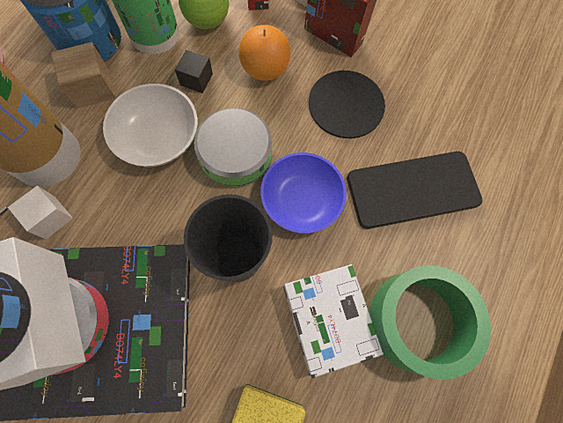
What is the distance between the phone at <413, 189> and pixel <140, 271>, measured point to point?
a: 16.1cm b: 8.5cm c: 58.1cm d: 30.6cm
d
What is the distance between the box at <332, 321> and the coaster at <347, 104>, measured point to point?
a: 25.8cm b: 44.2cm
a
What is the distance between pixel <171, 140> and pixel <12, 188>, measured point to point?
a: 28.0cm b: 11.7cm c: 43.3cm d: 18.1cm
d
